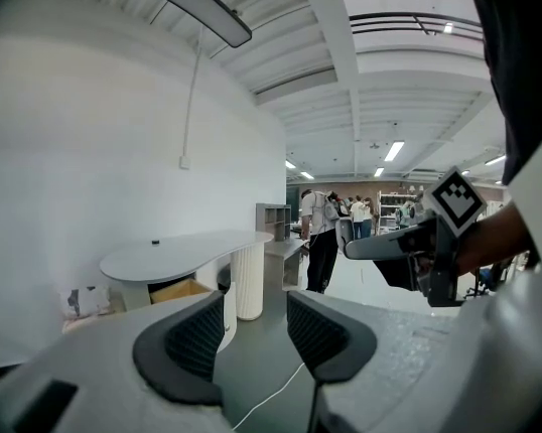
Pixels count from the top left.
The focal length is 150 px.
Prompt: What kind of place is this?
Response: It is a large indoor workspace with white walls and ceiling lights.

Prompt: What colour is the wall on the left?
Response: The wall on the left is white.

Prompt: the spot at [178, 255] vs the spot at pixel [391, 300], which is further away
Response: the spot at pixel [391, 300]

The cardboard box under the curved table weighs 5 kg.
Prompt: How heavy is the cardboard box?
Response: It weighs 5 kg.

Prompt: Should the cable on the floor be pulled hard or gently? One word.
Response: Gently

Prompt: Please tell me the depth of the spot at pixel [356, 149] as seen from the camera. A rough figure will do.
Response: 11 feet

